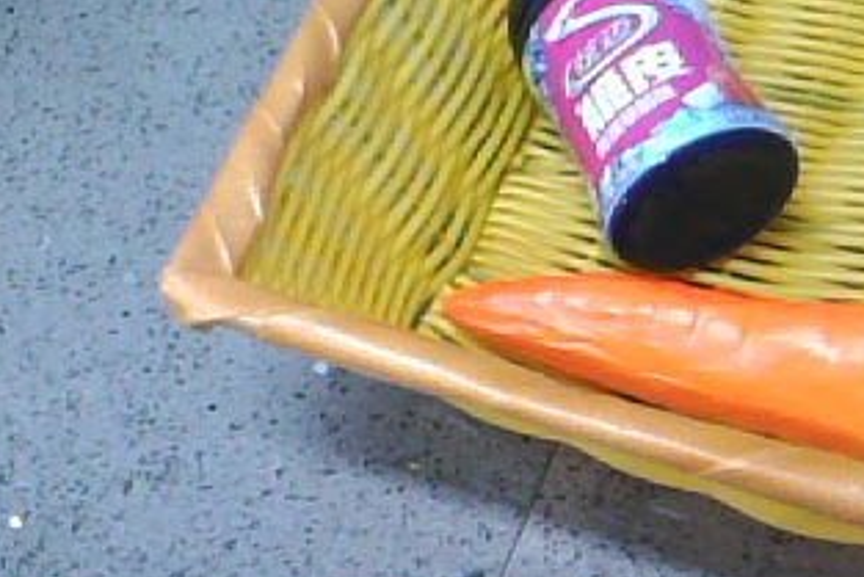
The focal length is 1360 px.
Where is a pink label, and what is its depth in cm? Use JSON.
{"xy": [652, 92], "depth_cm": 30.8}
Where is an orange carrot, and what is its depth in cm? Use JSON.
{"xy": [793, 379], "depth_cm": 28.3}
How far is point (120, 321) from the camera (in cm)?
34.5
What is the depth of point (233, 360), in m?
0.336
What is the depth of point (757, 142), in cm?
30.3
